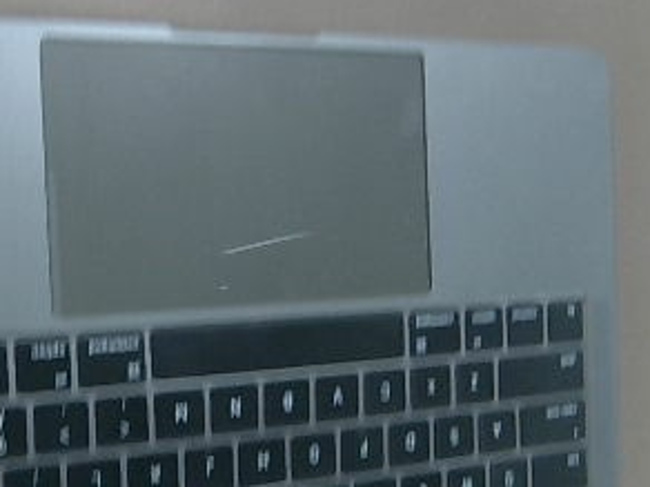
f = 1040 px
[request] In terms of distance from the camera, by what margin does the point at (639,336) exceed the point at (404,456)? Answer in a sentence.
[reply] Relative to the point at (404,456), the point at (639,336) is further back by 0.067 m.
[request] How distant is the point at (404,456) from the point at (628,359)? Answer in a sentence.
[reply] Measured in 3D, the distance from the point at (628,359) to the point at (404,456) is 0.116 m.
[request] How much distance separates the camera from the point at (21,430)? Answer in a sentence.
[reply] The point at (21,430) has a depth from the camera of 0.298 m.
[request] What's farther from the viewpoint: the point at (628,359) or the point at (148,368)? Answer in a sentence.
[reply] Of the point at (628,359) and the point at (148,368), the more distant from the viewpoint is the point at (628,359).
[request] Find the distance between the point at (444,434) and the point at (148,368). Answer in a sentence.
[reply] As the crow flies, the point at (444,434) to the point at (148,368) is 0.114 m.
